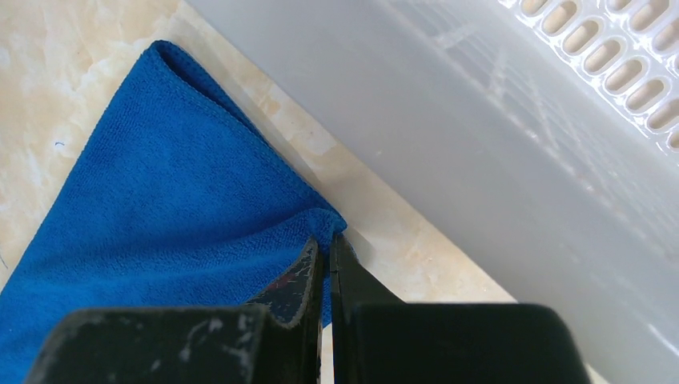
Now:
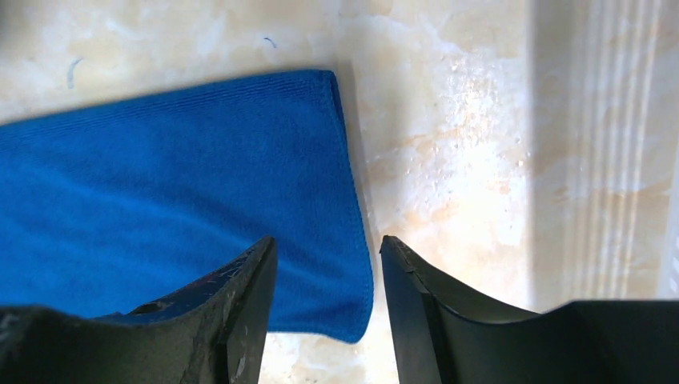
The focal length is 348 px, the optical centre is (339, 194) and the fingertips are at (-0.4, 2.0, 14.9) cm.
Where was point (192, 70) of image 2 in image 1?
[43, 202]
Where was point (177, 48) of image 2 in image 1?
[27, 194]
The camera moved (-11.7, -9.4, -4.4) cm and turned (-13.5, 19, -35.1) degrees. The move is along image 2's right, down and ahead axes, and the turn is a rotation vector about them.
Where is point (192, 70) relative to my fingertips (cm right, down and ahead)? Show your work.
Same point in image 1: (43, 202)
Lens distortion: small
With the camera's turn undone = (43, 202) rotated by (13.5, -19, 35.1) degrees = (-177, -228)
Parallax in x = -177 - 192 = -369 px
Pixels from centre = -177 - 339 = -516 px
Depth = (focal length * move right - pixels from centre * move ahead) / parallax = (348 * (-11.7) - (-516) * (-4.4)) / (-369) = (-4071.6 - 2270.4) / (-369) = -6342 / (-369) = 17.2 cm
Right of the camera ≈ -7.4 cm
Down from the camera ≈ -6.2 cm
Offset = (right, down, depth) - fingertips = (-7.4, -6.2, 17.2) - (-0.4, 2.0, 14.9) = (-7.0, -8.2, 2.3) cm
Between the fingers? no
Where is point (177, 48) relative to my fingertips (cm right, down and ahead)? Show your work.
Same point in image 1: (27, 194)
Lens distortion: small
With the camera's turn undone = (27, 194) rotated by (13.5, -19, 35.1) degrees = (-207, -268)
Parallax in x = -207 - 177 = -384 px
Pixels from centre = -207 - 339 = -546 px
Depth = (focal length * move right - pixels from centre * move ahead) / parallax = (348 * (-11.7) - (-546) * (-4.4)) / (-384) = (-4071.6 - 2402.4) / (-384) = -6474 / (-384) = 16.9 cm
Right of the camera ≈ -8.0 cm
Down from the camera ≈ -7.1 cm
Offset = (right, down, depth) - fingertips = (-8.0, -7.1, 16.9) - (-0.4, 2.0, 14.9) = (-7.6, -9.1, 2.0) cm
Between the fingers? no
